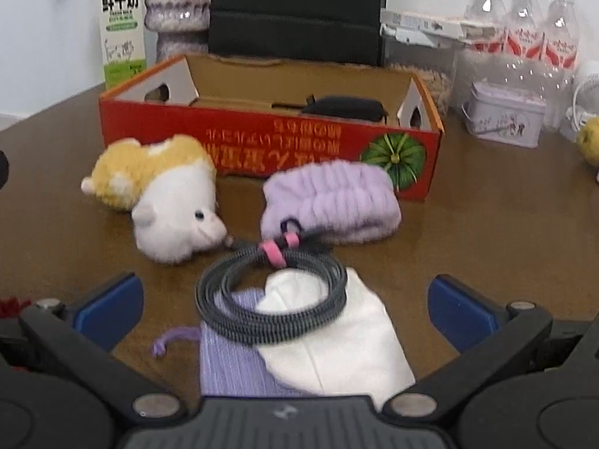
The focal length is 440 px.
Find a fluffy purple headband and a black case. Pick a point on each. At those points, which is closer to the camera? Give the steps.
Fluffy purple headband: at (329, 199), depth ≈ 30.8 cm
Black case: at (349, 106), depth ≈ 40.0 cm
Compare the depths: 30.8 < 40.0
Closer: fluffy purple headband
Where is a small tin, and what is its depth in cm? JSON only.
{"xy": [505, 118], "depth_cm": 52.9}
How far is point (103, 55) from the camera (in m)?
0.639
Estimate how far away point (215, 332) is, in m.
0.230
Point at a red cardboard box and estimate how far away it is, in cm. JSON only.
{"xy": [268, 146], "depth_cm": 39.0}
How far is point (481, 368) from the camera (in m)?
0.064
